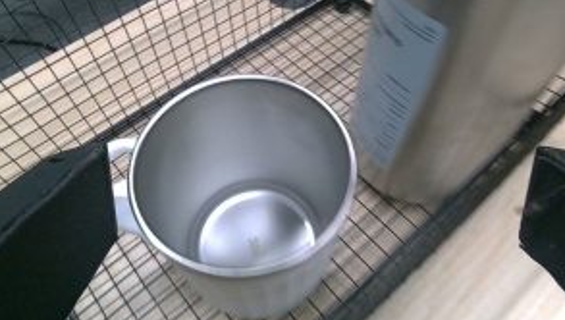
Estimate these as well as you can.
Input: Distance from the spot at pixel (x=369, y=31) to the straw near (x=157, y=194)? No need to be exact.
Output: I can't spot any straw.
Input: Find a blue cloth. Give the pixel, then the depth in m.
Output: This photo doesn't show any blue cloth.
Input: Say the depth of the mug near (x=247, y=189). No need to be exact.
Output: The mug near (x=247, y=189) sits about 0.27 m away.
Input: 0.1 m — is the spot at pixel (x=421, y=222) closer than that to the camera? (Y/N)
Output: N
